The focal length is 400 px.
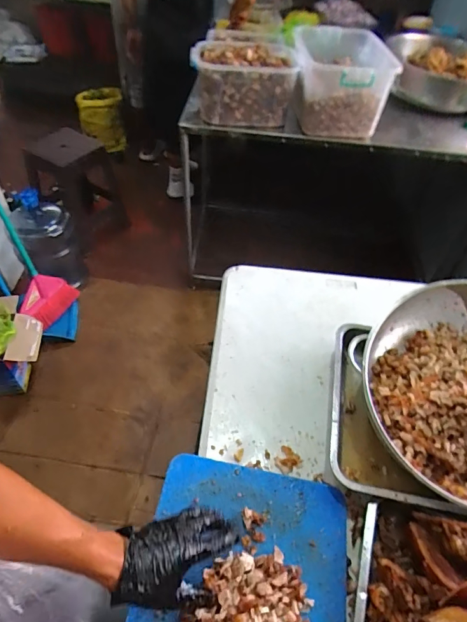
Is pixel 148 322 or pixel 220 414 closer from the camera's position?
pixel 220 414

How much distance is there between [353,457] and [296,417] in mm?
120

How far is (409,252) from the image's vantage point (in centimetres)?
184.3

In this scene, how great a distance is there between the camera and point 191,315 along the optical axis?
178.0 centimetres

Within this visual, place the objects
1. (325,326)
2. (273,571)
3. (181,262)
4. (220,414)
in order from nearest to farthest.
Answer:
(273,571) < (220,414) < (325,326) < (181,262)

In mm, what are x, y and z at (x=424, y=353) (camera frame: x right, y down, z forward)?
(365, 82, 764)

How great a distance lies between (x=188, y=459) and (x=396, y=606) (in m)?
0.363

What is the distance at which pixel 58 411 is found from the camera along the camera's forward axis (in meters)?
1.469

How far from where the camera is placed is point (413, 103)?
139.4 centimetres

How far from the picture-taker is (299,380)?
809mm

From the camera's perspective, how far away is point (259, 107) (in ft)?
4.113

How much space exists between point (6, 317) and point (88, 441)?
540mm

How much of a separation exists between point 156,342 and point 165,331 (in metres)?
0.071

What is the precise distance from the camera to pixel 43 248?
1.671 m

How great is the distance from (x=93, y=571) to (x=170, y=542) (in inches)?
3.90

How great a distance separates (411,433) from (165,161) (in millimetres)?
2265

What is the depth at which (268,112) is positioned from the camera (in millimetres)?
1275

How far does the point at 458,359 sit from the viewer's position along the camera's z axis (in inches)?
28.52

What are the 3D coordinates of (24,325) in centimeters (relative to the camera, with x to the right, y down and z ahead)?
(-76.7, 5.5, 146.5)

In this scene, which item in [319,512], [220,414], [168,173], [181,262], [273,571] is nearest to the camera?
[273,571]

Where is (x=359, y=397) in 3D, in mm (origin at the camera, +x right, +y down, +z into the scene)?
(252, 173, 796)

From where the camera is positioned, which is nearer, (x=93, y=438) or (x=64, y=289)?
(x=93, y=438)

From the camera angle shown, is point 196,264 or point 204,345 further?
point 196,264
